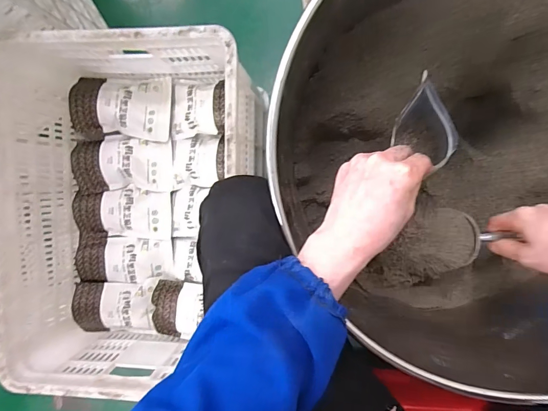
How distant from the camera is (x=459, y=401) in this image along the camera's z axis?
0.455m

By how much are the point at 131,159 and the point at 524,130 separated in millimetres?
740

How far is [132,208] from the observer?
0.799 meters

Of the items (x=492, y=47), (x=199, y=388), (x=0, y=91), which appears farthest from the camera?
(x=0, y=91)

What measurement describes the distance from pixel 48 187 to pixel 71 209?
6.3 centimetres

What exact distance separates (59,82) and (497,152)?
2.806ft

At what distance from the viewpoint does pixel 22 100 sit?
71.0 centimetres

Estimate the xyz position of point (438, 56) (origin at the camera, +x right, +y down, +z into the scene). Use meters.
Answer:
(0.254, -0.229, 0.544)

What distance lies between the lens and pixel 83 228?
0.815 m

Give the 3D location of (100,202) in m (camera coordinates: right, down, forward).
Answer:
(-0.379, -0.007, 0.806)

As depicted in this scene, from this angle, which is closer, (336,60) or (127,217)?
(336,60)

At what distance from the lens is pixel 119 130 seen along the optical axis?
0.795 metres

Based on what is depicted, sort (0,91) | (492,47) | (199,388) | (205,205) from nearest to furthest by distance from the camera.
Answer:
(199,388) < (205,205) < (492,47) < (0,91)

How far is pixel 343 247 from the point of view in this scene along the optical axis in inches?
12.54

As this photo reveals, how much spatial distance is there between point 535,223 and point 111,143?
777mm

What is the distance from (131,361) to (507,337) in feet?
2.222

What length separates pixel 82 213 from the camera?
80.6 cm

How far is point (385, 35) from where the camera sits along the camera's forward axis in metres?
0.522

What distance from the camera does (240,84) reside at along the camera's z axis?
0.665 meters

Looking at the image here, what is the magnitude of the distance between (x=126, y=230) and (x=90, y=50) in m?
0.362

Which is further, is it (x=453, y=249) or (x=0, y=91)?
(x=0, y=91)

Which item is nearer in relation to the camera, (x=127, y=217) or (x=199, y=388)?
(x=199, y=388)

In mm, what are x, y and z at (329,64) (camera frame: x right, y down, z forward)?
(81, -201, 512)
